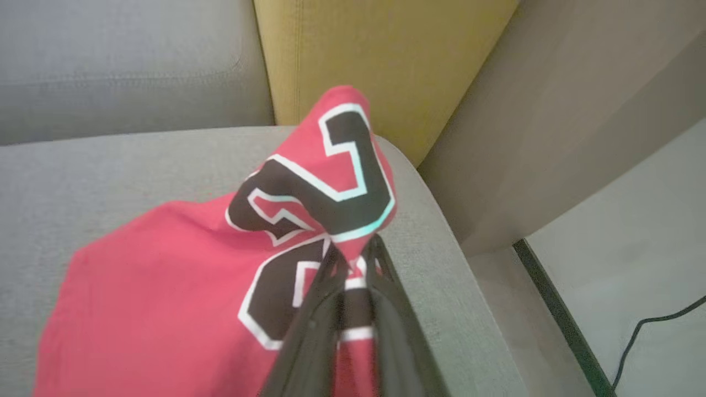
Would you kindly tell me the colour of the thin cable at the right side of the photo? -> The thin cable is black.
Is the spot at pixel <199, 144> farther from the camera than the spot at pixel <482, 357>? Answer yes or no. -> Yes.
What depth would a depth sensor at the camera report for the spot at pixel <420, 136> in millimeters? -> 476 mm.
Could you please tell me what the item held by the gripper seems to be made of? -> Soft fabric
Range to the spot at pixel <237, 116> in millimeters? -> 421 mm.
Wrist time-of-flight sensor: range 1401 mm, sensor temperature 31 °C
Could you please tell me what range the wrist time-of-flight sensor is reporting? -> The wrist time-of-flight sensor is reporting a range of 1401 mm.
Distance from camera: which is greater, the spot at pixel <94, 94> or the grey sofa seat at <83, 182>? -> The spot at pixel <94, 94>.
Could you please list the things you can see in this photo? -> I can see a red cloth with dark, white-edged markings, gripper fingers, grey and yellow upholstery, a plain panel, a pale floor and a thin cable.
